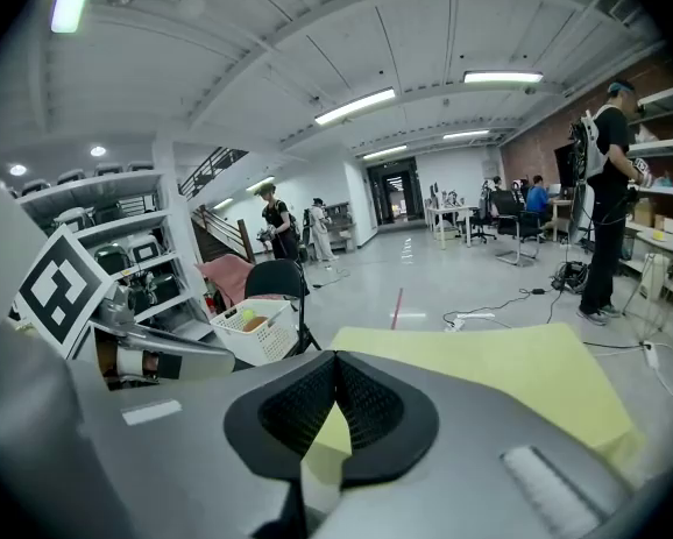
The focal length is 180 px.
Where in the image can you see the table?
(510, 380)

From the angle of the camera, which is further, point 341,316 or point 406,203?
point 406,203

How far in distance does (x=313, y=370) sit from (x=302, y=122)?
3.813 metres

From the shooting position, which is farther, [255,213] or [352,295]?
[255,213]

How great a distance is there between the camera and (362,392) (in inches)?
3.14

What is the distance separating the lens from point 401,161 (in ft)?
15.580

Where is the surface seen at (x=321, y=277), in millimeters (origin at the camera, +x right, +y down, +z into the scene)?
(-248, 141, 2987)

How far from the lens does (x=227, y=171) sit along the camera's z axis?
13.401 feet

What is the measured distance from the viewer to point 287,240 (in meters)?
2.135

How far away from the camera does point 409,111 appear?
8.675 feet

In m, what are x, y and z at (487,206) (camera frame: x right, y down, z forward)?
(2.814, -1.156, 2.574)

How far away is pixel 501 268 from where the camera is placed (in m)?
1.722

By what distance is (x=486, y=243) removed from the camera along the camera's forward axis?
2663mm

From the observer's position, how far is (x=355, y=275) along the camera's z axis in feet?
8.973

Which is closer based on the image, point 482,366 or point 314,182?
point 482,366

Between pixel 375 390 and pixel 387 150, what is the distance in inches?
206.99

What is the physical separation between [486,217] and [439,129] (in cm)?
263.9

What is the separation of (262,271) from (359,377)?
3.166ft
